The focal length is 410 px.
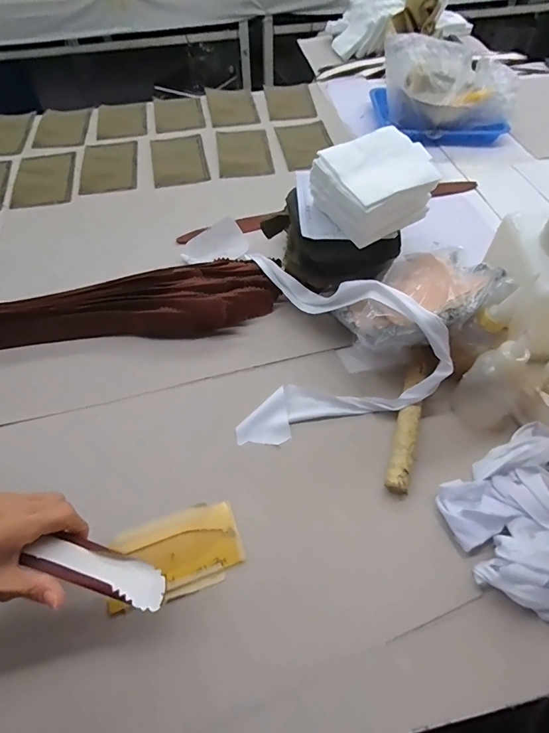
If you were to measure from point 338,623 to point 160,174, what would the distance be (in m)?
0.832

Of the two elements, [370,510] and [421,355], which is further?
[421,355]

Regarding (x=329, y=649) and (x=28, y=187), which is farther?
(x=28, y=187)

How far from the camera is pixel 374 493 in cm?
47.3

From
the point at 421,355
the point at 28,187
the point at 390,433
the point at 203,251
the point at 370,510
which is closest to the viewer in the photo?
the point at 370,510

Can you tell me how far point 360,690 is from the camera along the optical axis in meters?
0.361

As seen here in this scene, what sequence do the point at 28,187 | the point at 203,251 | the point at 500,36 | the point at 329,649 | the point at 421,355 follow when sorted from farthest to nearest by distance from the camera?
the point at 500,36 → the point at 28,187 → the point at 203,251 → the point at 421,355 → the point at 329,649

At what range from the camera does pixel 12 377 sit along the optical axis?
22.25 inches

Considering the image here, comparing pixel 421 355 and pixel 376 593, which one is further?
pixel 421 355

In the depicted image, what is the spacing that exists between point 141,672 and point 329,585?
7.52 inches

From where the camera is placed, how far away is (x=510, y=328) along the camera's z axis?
0.478 meters

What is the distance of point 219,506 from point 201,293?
302 mm

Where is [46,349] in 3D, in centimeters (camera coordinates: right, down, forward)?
(-33.3, -2.5, 59.8)

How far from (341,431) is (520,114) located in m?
1.152

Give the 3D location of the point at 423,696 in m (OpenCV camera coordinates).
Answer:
(0.130, 0.288, 0.358)

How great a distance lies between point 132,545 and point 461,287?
473 millimetres

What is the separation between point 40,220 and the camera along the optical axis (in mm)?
772

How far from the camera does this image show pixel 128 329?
1.982ft

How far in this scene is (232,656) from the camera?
0.385m

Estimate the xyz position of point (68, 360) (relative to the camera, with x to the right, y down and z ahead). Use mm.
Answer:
(-292, -9, 582)

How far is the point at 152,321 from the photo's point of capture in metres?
0.586

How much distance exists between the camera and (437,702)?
0.356m

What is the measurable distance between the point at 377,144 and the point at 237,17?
63.16 inches
